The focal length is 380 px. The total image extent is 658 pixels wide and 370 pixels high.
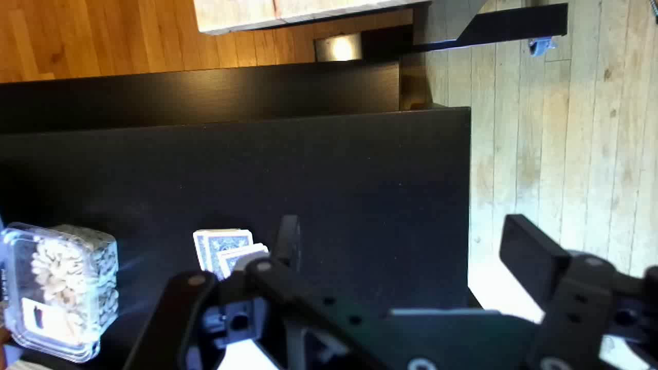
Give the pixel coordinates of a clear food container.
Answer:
(61, 293)

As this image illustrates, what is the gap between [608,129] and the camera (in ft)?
3.987

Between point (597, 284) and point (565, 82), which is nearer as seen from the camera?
point (597, 284)

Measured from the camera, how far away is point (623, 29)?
45.10 inches

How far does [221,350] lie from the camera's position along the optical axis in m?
0.113

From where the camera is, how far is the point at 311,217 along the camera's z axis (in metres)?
0.485

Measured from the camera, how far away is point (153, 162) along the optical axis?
0.520 m

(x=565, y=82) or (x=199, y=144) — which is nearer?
(x=199, y=144)

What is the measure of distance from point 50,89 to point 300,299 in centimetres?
80.7

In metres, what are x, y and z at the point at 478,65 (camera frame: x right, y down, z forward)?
(0.488, -0.407, 1.249)

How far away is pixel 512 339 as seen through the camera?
0.288ft

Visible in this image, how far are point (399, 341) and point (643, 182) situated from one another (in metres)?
1.529

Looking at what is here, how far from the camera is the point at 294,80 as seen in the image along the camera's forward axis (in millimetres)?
586

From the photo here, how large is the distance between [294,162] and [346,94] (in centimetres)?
16.0

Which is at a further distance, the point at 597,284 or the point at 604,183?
the point at 604,183

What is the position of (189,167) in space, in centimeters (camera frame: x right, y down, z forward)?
(-19.1, -2.8, 51.0)

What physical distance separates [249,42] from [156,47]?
37.6 centimetres

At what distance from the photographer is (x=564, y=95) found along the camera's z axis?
1.219 metres
